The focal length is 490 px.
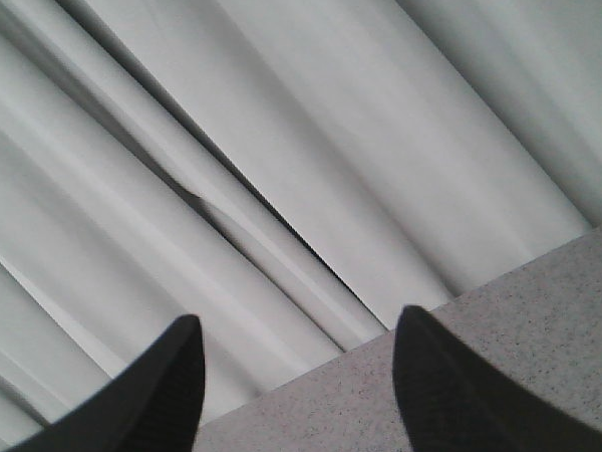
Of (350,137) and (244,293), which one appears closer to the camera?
(350,137)

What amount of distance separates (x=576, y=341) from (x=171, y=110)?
0.487 m

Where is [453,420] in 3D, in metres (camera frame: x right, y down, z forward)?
(0.025, 0.032, 0.082)

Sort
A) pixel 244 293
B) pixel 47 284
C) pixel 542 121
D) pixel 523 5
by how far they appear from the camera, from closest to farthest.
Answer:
1. pixel 523 5
2. pixel 542 121
3. pixel 244 293
4. pixel 47 284

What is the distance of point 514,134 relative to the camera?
52.1 centimetres

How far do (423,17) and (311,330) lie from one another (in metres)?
0.422

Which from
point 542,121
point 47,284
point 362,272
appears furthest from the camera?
point 47,284

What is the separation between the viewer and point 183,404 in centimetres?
9.7

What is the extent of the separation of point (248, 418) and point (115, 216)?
353mm

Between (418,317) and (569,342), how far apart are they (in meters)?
0.401

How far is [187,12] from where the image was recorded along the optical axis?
0.526 meters

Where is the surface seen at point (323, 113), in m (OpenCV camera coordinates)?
(0.026, -0.131, 0.568)

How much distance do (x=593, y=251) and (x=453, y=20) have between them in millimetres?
271

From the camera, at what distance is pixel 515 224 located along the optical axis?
0.543m

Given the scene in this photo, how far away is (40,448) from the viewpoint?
6.7cm

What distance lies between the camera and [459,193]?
55.5cm

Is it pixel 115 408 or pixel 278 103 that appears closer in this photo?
pixel 115 408

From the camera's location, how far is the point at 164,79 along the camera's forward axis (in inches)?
21.64

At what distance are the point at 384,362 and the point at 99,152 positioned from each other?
441mm

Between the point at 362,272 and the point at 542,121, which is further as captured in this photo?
the point at 362,272

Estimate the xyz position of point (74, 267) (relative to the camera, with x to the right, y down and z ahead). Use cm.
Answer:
(-32.5, 5.9, 71.0)

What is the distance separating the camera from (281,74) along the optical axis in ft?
1.836

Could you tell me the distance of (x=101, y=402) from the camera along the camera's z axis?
7.9cm
